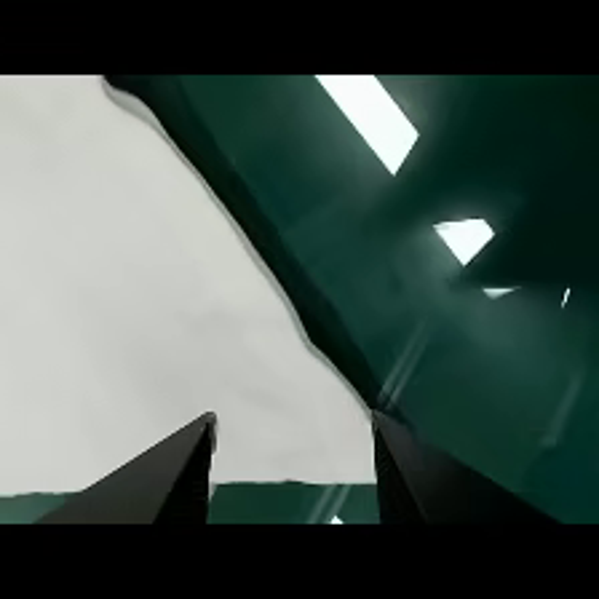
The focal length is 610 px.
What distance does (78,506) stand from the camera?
11.2cm

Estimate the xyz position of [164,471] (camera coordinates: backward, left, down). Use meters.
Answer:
(-0.127, 0.020, 0.029)

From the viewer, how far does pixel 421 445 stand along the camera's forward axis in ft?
0.458

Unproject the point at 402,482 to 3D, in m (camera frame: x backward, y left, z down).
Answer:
(-0.133, -0.031, 0.032)

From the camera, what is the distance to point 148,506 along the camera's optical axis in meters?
0.114

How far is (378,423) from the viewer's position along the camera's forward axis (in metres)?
0.155

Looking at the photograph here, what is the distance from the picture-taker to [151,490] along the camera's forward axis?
0.118 m

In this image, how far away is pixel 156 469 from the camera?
128 millimetres

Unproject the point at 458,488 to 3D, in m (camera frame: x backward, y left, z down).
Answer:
(-0.116, -0.038, 0.029)

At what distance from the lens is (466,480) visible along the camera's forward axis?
12.0 cm

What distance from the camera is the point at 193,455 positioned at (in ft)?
0.463

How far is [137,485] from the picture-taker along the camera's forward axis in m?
0.120
